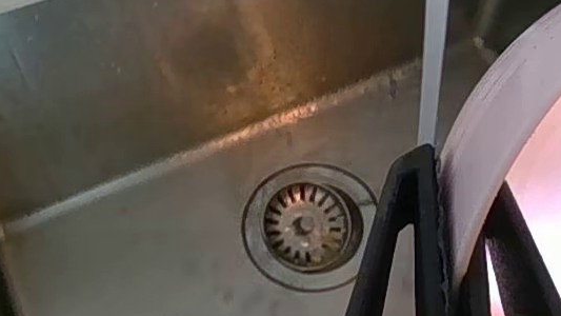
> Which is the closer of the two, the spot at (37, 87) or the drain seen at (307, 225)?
the spot at (37, 87)
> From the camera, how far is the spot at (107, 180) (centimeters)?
58.5 centimeters
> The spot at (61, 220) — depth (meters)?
0.578 meters
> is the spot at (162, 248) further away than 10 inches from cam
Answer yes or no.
yes
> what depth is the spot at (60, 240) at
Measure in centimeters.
57.0 centimeters
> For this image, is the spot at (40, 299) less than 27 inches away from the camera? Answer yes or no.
yes
